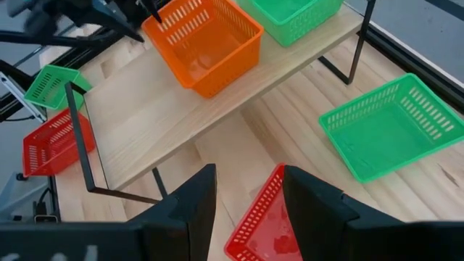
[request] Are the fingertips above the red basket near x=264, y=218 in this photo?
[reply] Yes.
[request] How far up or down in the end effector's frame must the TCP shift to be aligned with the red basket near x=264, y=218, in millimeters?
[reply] 208 millimeters down.
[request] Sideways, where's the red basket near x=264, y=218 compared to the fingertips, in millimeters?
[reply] 46 millimeters right.
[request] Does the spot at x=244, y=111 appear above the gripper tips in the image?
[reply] Yes.
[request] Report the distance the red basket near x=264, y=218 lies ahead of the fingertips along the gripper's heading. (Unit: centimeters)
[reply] Approx. 20.9 centimeters.
